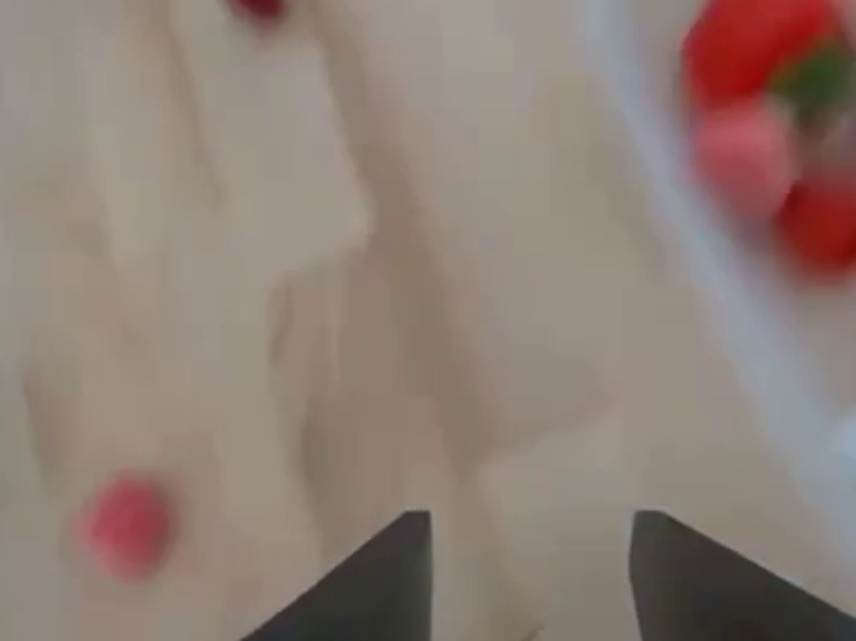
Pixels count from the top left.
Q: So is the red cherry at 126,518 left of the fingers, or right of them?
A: Relative to my fingers, the red cherry at 126,518 is on my left.
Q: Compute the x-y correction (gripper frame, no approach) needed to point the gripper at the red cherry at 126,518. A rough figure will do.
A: The in-plane displacement from the gripper axis to the red cherry at 126,518 amounts to 0.12 metres left and 0.05 metres down.
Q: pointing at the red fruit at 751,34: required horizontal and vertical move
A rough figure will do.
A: In the wrist camera view, aligning the jaws with the red fruit at 751,34 takes a move of 0.05 metres right and 0.08 metres up.
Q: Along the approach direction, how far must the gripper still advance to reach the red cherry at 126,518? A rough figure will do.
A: Along the tool axis, the red cherry at 126,518 sits beyond the tool tip by 0.10 metres.
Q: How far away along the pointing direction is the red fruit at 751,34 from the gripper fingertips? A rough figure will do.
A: The remaining forward travel before the fingers are even with the red fruit at 751,34 is 0.09 metres.
